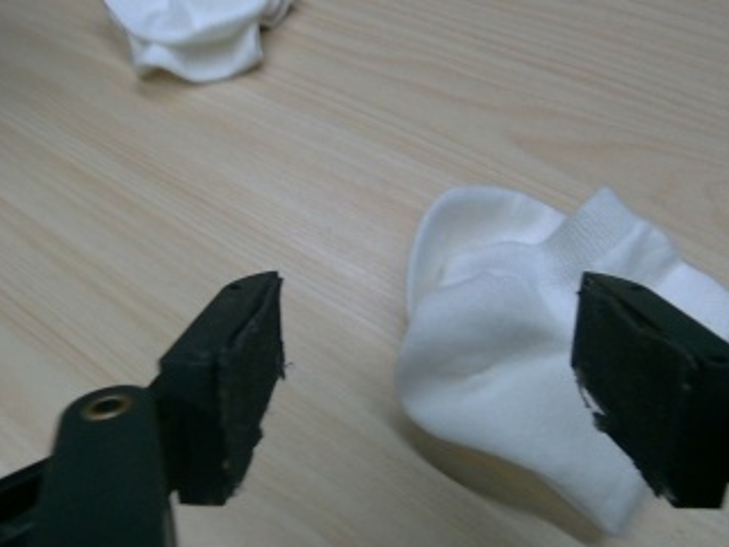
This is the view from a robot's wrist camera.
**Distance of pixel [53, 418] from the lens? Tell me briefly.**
The picture puts pixel [53, 418] at a depth of 15.4 centimeters.

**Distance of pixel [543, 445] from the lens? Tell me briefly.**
The depth of pixel [543, 445] is 12.2 centimeters.

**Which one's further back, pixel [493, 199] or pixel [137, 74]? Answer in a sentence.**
Measured from the camera, the farther of pixel [493, 199] and pixel [137, 74] is pixel [137, 74].

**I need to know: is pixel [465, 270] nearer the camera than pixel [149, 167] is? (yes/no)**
Yes.

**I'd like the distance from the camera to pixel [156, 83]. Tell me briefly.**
The depth at pixel [156, 83] is 23.7 centimeters.

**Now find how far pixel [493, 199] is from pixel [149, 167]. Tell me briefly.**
distance from pixel [149, 167] to pixel [493, 199] is roughly 14.0 centimeters

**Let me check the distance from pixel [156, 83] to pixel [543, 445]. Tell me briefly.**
From pixel [156, 83] to pixel [543, 445] it is 22.7 centimeters.

